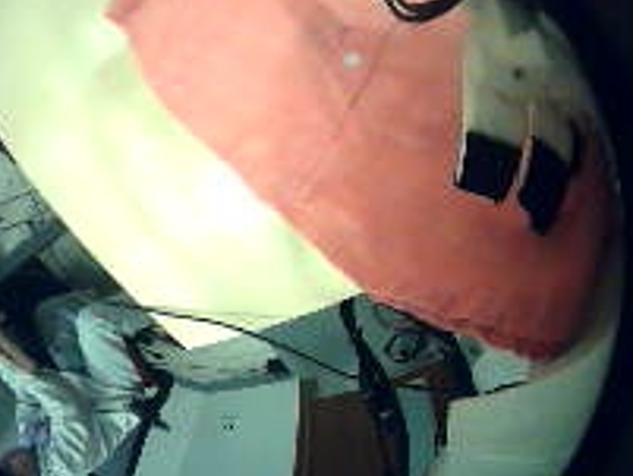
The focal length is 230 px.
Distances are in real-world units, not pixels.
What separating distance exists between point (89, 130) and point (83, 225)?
0.131m

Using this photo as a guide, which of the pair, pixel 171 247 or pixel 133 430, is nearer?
pixel 171 247

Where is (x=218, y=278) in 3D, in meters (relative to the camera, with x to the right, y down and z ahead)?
(-0.115, 0.051, 0.268)

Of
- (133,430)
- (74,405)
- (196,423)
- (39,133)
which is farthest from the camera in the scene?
(196,423)

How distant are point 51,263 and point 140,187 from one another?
5.608ft

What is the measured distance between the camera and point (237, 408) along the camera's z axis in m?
1.436

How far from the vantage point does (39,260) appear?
0.858 m

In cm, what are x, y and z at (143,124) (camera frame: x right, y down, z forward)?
(-15.1, -11.6, 16.9)

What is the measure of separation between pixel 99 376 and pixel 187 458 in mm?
1141

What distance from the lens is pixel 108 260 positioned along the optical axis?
0.229 meters

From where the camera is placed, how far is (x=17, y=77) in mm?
85

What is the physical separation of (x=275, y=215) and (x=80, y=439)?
1.020 metres

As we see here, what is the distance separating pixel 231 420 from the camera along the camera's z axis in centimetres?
135.0

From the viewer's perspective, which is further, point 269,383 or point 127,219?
point 269,383

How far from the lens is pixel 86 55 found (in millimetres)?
118

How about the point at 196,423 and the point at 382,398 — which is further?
the point at 196,423

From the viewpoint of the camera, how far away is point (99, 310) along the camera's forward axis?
0.574 meters

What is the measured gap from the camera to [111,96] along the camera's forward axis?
147 millimetres

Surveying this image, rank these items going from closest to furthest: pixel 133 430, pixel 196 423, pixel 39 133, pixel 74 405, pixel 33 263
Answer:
1. pixel 39 133
2. pixel 74 405
3. pixel 133 430
4. pixel 33 263
5. pixel 196 423

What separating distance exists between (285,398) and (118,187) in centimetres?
170.1

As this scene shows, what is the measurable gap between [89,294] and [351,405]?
5.509 feet

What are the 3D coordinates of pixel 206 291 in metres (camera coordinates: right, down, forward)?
(-0.137, 0.070, 0.276)

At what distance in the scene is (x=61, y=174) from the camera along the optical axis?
0.528 ft
